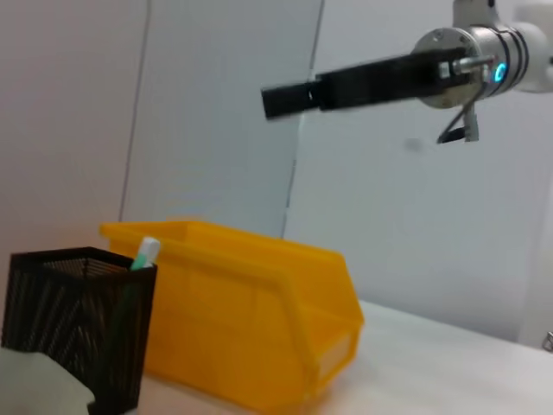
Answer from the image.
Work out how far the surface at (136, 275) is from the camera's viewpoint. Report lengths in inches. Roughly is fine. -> 15
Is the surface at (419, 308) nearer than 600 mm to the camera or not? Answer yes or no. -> no
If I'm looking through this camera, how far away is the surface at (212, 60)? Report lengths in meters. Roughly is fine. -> 0.68
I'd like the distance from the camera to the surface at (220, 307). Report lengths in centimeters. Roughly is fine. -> 42
